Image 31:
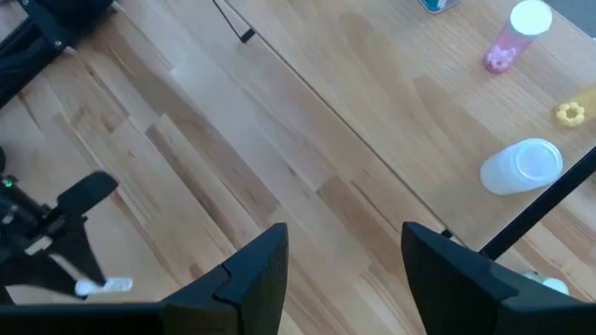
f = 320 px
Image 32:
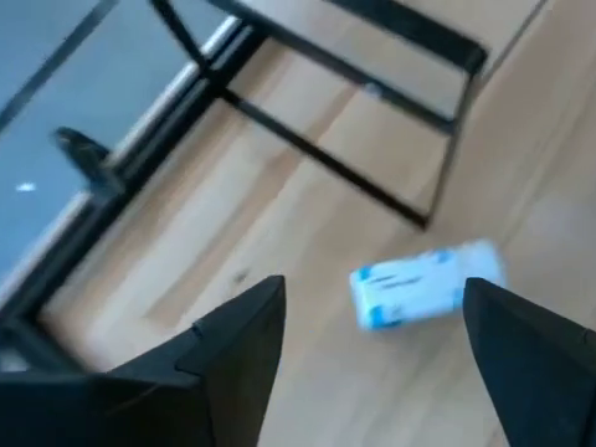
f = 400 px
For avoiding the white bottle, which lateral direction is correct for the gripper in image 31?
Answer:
Left.
